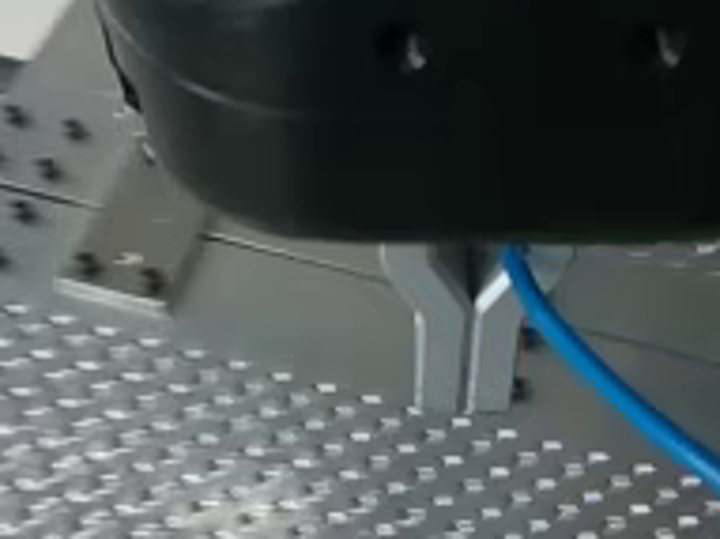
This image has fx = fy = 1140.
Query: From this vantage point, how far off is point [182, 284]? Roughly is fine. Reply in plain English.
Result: 520 millimeters.
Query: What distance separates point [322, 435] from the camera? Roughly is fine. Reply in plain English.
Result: 474 millimeters or so.
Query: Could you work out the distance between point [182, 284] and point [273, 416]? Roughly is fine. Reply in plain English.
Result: Estimated: 82 millimeters.
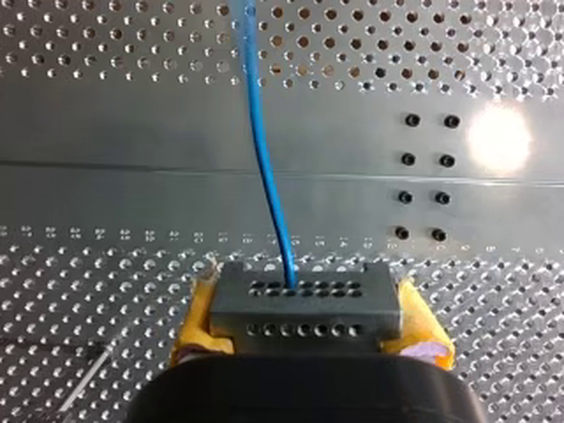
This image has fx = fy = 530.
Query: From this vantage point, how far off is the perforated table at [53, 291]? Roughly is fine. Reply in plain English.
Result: 450 millimeters.
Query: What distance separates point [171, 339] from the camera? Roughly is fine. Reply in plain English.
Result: 455 millimeters or so.
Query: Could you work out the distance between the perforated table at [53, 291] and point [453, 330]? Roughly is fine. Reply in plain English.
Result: Estimated: 339 millimeters.
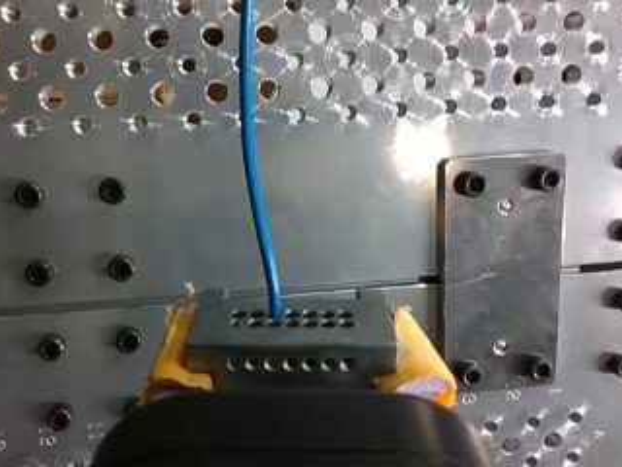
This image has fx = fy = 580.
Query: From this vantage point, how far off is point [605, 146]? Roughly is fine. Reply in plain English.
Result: 248 millimeters.
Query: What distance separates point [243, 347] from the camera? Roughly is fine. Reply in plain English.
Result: 110 millimeters or so.
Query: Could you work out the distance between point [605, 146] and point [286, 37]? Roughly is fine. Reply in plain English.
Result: Estimated: 137 millimeters.
